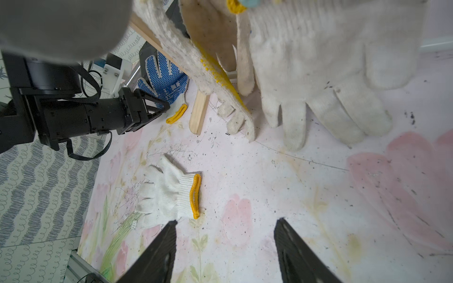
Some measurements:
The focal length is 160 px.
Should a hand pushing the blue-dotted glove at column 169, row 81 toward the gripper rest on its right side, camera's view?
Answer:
no
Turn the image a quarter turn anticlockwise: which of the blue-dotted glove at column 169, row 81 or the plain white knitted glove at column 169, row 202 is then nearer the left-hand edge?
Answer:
the blue-dotted glove
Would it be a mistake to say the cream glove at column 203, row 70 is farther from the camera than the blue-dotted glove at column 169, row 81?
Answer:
yes
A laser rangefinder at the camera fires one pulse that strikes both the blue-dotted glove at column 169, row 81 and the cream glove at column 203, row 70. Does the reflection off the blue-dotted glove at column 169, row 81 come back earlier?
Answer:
no
